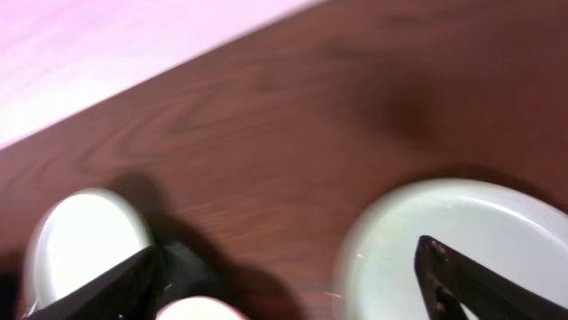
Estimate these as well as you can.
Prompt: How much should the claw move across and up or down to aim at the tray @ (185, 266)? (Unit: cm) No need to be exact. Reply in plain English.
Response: It needs 11 cm left and 18 cm down.

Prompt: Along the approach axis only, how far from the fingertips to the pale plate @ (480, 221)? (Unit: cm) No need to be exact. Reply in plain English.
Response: Approx. 12 cm.

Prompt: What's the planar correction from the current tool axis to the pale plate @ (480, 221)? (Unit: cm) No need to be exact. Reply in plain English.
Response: It's 16 cm right and 7 cm down.

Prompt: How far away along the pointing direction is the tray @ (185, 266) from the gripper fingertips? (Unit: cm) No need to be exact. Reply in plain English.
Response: Still 17 cm.

